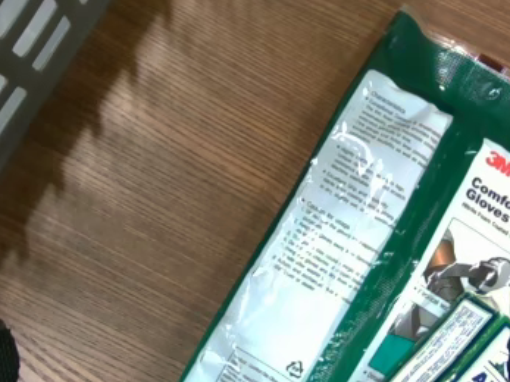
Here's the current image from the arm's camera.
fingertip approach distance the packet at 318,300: 11.2cm.
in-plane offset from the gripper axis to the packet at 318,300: Right 2.5cm, down 8.4cm.
